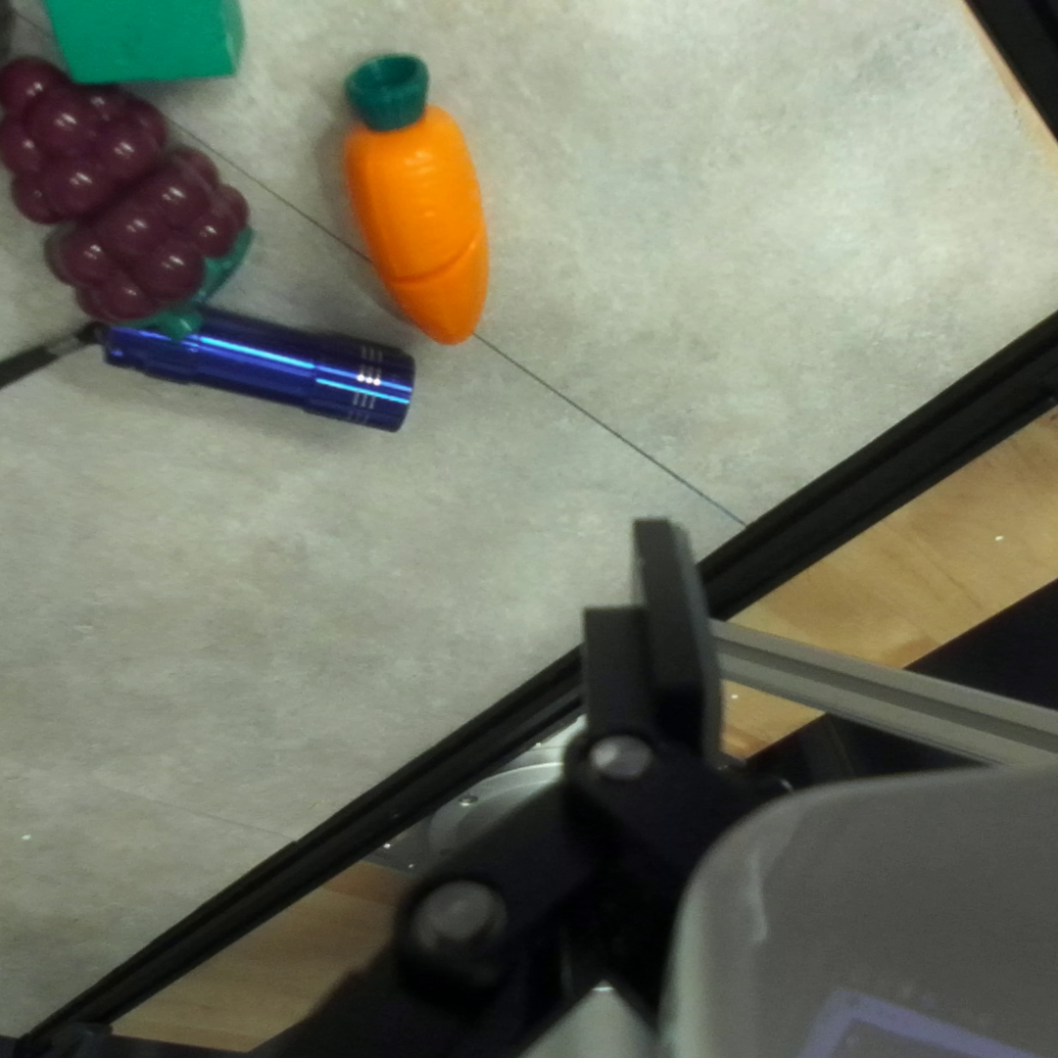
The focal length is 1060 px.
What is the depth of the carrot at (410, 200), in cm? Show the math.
Real size ≈ 3.2 cm
Edges: (355, 215), (477, 184)
Size in pixels = √((477 − 355)² + (215 − 184)²) = 126 px
Distance from the camera = focal length × real size / size in pixels = 1060 × 3.2 / 126 = 26.9 cm
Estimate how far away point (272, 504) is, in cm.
37.9
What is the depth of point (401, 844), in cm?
55.8
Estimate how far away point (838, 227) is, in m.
0.328
